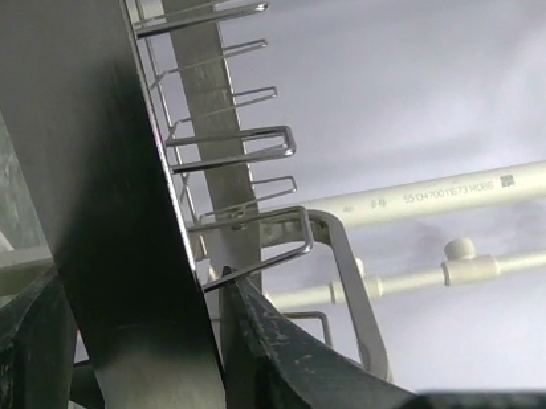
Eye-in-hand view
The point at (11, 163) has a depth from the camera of 787 mm.
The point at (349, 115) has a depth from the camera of 880 mm.
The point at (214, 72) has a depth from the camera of 346 mm.
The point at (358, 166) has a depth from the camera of 880 mm.
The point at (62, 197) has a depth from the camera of 109 mm.
